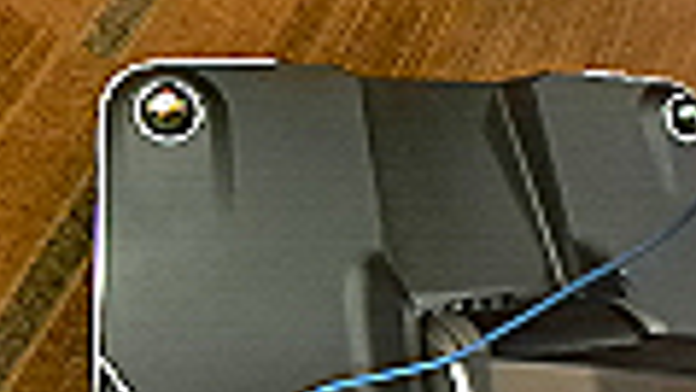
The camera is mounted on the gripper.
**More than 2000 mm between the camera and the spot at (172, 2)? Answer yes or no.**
No.

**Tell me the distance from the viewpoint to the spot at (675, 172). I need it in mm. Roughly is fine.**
592

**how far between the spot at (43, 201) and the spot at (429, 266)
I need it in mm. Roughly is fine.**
512

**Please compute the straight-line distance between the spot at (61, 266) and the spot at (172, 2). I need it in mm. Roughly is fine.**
394

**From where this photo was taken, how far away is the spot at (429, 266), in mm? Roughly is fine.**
482

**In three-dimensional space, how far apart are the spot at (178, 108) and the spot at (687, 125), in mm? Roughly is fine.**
550

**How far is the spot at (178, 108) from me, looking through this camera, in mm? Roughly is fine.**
440

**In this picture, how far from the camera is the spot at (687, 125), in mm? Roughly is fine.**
605

